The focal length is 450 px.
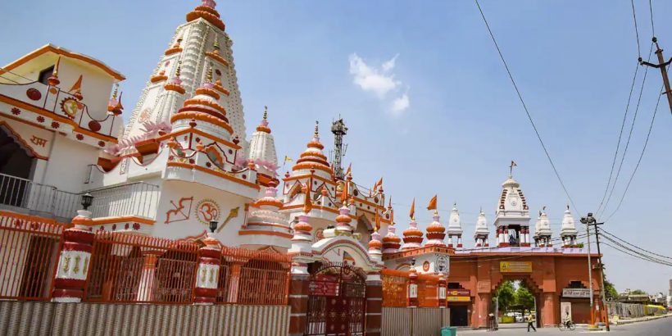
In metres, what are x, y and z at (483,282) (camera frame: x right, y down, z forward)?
(11.57, 8.94, 35.41)

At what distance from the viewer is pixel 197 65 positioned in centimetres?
2241

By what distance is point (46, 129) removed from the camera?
47.1 feet

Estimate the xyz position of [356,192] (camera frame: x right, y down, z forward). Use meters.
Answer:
(1.26, 1.52, 28.41)

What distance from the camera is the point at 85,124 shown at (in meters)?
15.4

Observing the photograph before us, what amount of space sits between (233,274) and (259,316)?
137cm

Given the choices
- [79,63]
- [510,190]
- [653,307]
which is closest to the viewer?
[79,63]

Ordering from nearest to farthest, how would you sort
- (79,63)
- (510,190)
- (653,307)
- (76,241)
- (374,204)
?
(76,241) → (79,63) → (374,204) → (510,190) → (653,307)

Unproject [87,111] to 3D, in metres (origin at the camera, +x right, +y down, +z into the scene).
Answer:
(-8.55, -1.93, 15.56)

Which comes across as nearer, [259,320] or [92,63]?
[259,320]

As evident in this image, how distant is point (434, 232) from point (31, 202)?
59.9ft

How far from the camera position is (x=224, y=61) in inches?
924

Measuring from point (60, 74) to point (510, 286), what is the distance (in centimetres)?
5587

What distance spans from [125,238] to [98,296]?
1.29 m

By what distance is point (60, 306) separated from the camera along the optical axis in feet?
26.4

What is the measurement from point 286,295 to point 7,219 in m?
6.94

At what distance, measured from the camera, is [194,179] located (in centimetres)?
1486

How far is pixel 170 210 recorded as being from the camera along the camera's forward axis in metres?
14.8

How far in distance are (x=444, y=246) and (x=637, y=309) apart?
55.3 m

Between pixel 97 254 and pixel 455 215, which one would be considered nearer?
pixel 97 254

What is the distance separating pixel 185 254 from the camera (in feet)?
34.4

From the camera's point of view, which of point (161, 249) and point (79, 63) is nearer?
point (161, 249)

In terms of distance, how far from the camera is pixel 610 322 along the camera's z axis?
38.9 metres
